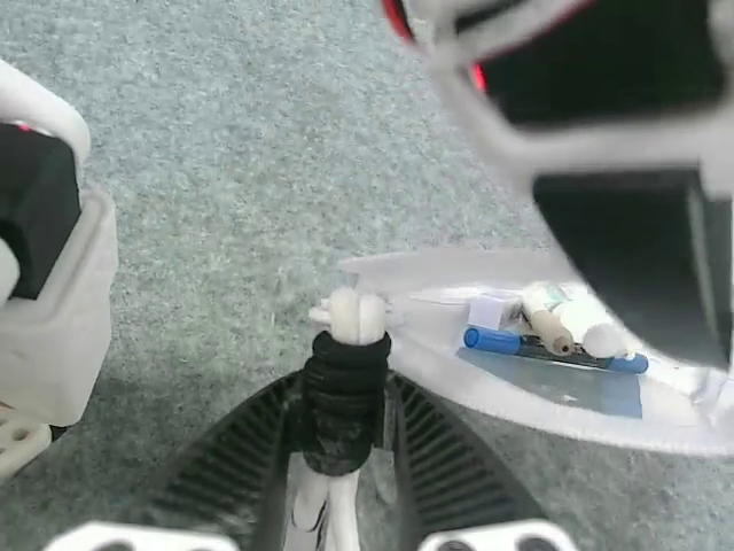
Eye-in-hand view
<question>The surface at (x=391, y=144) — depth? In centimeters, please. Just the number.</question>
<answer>36.8</answer>
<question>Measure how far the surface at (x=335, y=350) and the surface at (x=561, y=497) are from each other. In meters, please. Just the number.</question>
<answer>0.195</answer>
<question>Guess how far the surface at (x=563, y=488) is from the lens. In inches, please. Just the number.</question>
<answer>10.2</answer>
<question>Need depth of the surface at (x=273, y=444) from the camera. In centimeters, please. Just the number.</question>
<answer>10.0</answer>
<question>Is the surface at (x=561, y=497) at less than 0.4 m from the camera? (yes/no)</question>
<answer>Yes.</answer>
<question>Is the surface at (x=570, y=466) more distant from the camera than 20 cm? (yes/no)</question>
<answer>Yes.</answer>
